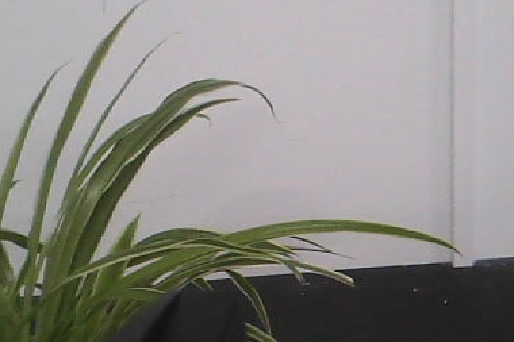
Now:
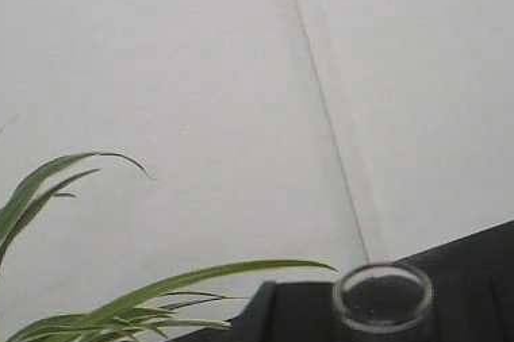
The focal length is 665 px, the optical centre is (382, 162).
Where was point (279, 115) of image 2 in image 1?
[405, 89]
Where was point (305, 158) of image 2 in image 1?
[418, 137]
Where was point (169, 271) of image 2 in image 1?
[264, 212]
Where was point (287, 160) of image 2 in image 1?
[401, 134]
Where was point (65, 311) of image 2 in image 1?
[162, 225]
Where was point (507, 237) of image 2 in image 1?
out of view
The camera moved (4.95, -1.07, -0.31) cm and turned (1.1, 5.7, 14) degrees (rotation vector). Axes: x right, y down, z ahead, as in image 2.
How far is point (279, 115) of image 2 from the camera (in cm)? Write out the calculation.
Same point in image 1: (405, 89)
Lens distortion: small
Corrected for the turn = (405, 89) rotated by (-1.1, -5.7, -14) degrees = (323, 106)
Parallax in x = 323 - 279 = 44 px
Pixels from centre = 323 - 382 = -59 px
Depth = (focal length * move right - pixels from centre * move ahead) / parallax = (665 * 4.95 - (-59) * (-0.31)) / 44 = (3291.75 - 18.29) / 44 = 3273.46 / 44 = 74.4 cm
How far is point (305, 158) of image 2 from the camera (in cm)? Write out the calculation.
Same point in image 1: (418, 137)
Lens distortion: small
Corrected for the turn = (418, 137) rotated by (-1.1, -5.7, -14) degrees = (347, 150)
Parallax in x = 347 - 305 = 42 px
Pixels from centre = 347 - 382 = -35 px
Depth = (focal length * move right - pixels from centre * move ahead) / parallax = (665 * 4.95 - (-35) * (-0.31)) / 42 = (3291.75 - 10.85) / 42 = 3280.9 / 42 = 78.1 cm
